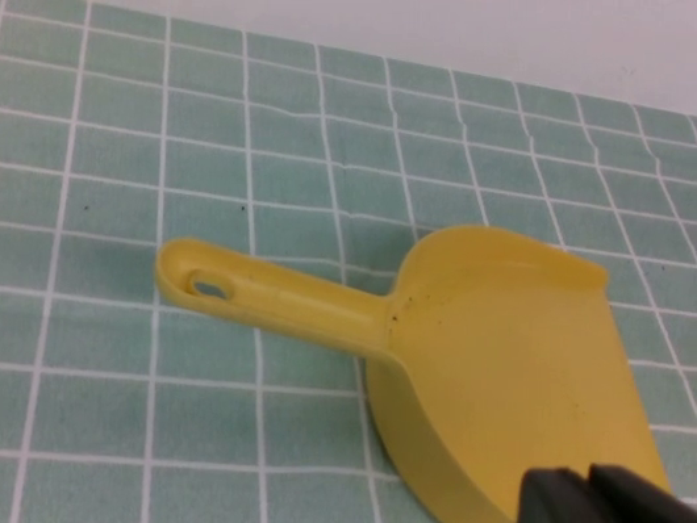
Operator: Is the yellow handle small enough across to fit a 1.2 cm opening? Write 1 for yes and 0 for no.
Robot: 0
Operator: Work out how far the yellow handle located at (216, 281) is from the dustpan located at (500, 377). Reply in plain English.
Robot: The vector from the yellow handle located at (216, 281) to the dustpan located at (500, 377) has a length of 17 cm.
Operator: The dustpan or the yellow handle, which one's closer? Reply in plain English.
Robot: The yellow handle and the dustpan differ in depth, and the closer of them is the yellow handle.
